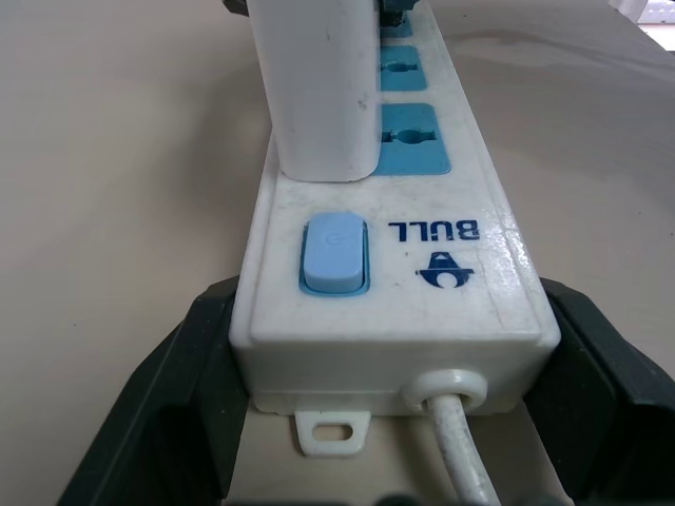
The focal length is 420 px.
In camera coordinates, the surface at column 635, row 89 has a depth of eight inches.
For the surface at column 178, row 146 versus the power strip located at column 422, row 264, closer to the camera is the power strip located at column 422, row 264.
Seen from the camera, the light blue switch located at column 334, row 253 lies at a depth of three inches.
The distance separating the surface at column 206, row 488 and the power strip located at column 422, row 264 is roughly two inches.
